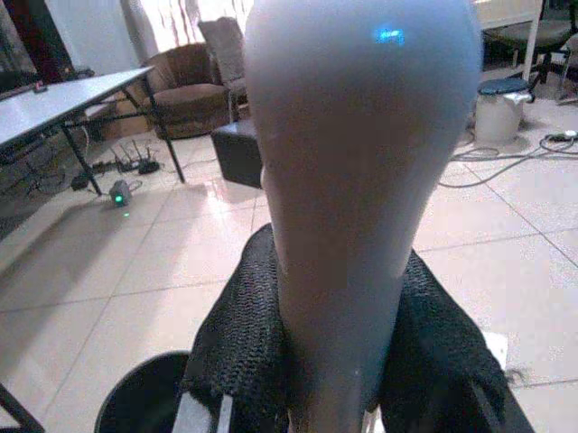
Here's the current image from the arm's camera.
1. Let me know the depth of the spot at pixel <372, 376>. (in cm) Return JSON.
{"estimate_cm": 6.3}
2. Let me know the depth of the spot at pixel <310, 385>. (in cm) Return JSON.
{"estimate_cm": 6.4}
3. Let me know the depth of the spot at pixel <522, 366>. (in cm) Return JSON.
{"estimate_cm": 85.3}
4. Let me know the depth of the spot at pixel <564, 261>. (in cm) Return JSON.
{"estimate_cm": 109.4}
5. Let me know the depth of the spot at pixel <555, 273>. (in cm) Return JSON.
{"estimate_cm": 105.7}
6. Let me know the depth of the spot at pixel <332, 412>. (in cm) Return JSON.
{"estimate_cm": 6.6}
